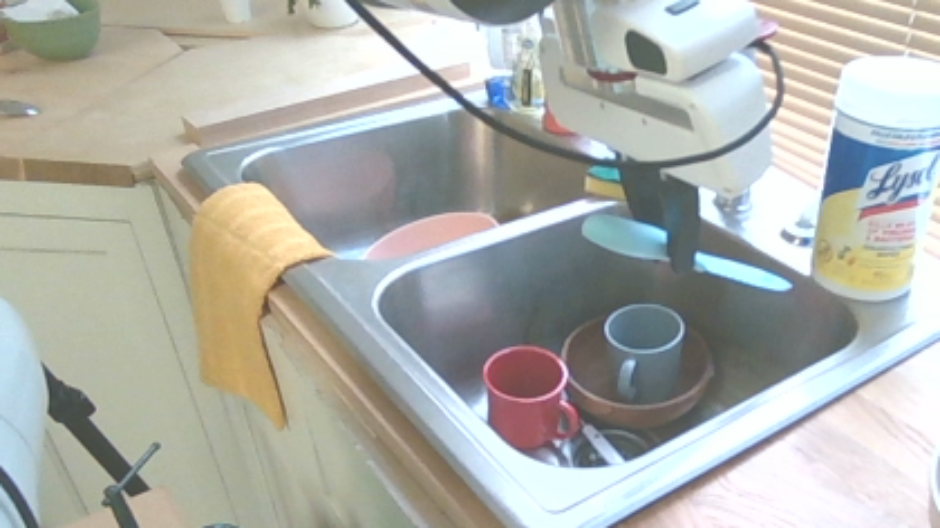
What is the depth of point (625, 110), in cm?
56.6
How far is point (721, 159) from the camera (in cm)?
50.7
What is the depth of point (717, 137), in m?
0.495
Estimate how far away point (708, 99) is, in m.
0.481
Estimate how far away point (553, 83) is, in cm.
62.2
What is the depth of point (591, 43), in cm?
51.1
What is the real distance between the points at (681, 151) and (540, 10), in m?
0.135
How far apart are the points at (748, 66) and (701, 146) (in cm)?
5.2
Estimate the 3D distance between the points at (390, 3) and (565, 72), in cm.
15.0
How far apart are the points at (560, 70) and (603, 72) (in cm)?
7.9
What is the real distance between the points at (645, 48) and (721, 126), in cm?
6.0
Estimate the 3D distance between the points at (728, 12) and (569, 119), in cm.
17.7
